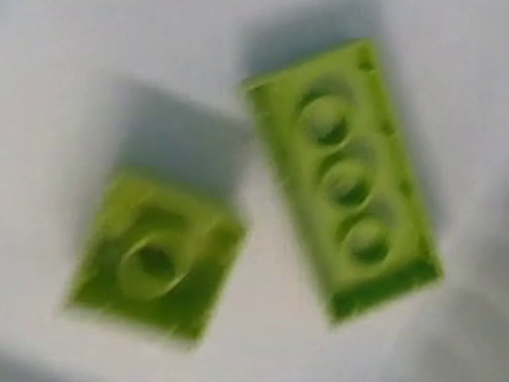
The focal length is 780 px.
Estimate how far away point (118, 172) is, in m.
0.18
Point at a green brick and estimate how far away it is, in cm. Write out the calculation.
Location: (323, 112)
Endpoints: (307, 60), (387, 299)
Apparent size = √((387 − 307)² + (299 − 60)²) = 252 px
Actual size ≈ 6.2 cm
Distance from the camera = focal length × actual size / apparent size = 780 × 6.2 / 252 = 19.2 cm
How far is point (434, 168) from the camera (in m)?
0.20
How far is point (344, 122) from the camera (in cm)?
17.8
